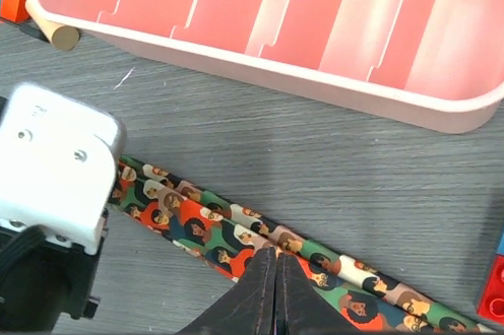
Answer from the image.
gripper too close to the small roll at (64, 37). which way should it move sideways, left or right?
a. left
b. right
b
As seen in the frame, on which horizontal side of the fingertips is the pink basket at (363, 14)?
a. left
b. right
b
